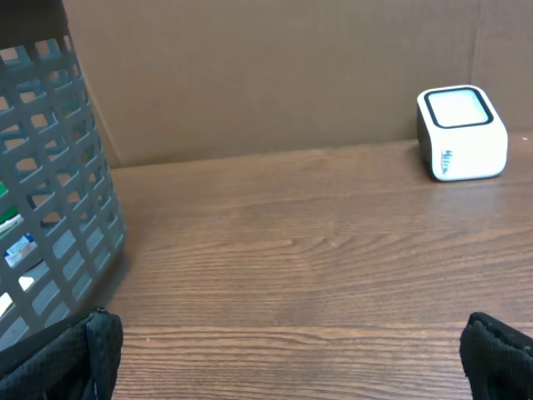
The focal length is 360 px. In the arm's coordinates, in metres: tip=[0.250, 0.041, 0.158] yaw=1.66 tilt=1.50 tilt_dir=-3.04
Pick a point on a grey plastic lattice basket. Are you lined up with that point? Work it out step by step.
Grey plastic lattice basket: at (12, 120)
Going straight down, the gripper lands: below the image
Gap right in the image ≈ -0.185 m
Gap up in the image ≈ 0.173 m
Image right, in the arm's axes = (cos(yaw), sin(yaw)) = (cos(1.66), sin(1.66)) = (-0.089, 0.996)
Image up, in the arm's axes = (-sin(yaw), cos(yaw)) = (-0.996, -0.089)
Move = gap right × image right + gap up × image up = -0.185 × (-0.089, 0.996) + 0.173 × (-0.996, -0.089) = (-0.156, -0.200) m
Goal = tip + move = (0.250, 0.041) + (-0.156, -0.200) = (0.094, -0.159) m
Length of the move = √((-0.156)² + (-0.200)²) = 0.254 m
Lined up (within 0.02 m)? 0.254 ≥ 0.02, so no
